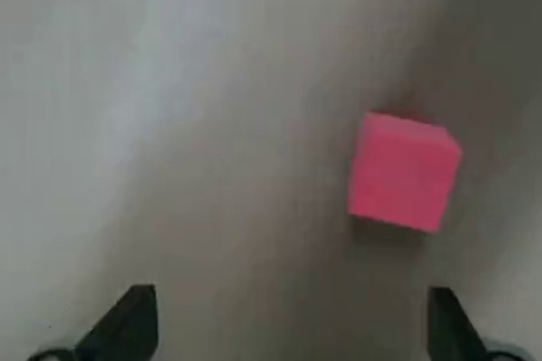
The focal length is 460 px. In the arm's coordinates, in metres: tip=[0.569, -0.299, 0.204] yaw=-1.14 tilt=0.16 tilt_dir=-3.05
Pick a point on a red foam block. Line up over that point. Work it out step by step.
Red foam block: pixel (405, 160)
Where the gripper would land: (326, 142)
Offset right in the image ≈ 0.053 m
Offset up in the image ≈ 0.002 m
Image right, in the arm's axes = (cos(yaw), sin(yaw)) = (cos(-1.14), sin(-1.14)) = (0.418, -0.909)
Image up, in the arm's axes = (-sin(yaw), cos(yaw)) = (0.909, 0.418)
Move = offset right × image right + offset up × image up = 0.053 × (0.418, -0.909) + 0.002 × (0.909, 0.418) = (0.024, -0.047) m
Target = tip + move = (0.569, -0.299) + (0.024, -0.047) = (0.593, -0.346) m
Distance to move = √(0.024² + (-0.047)²) = 0.053 m
Lined up already (within 0.02 m)? 0.053 ≥ 0.02, so no
